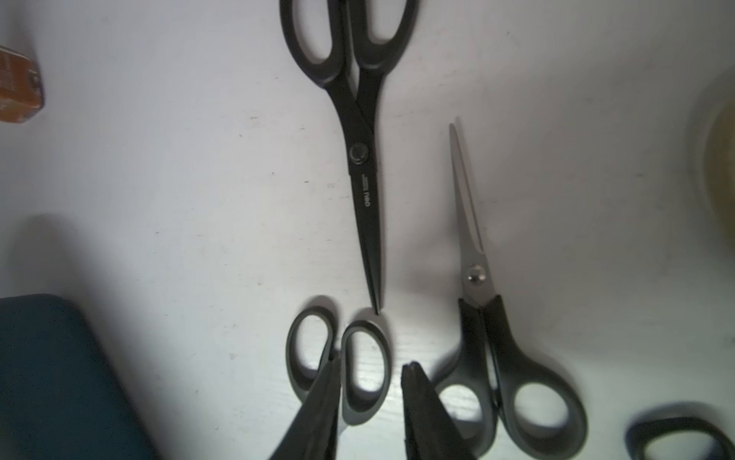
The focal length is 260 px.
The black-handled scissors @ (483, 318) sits 6 cm from the gripper's fingertips.
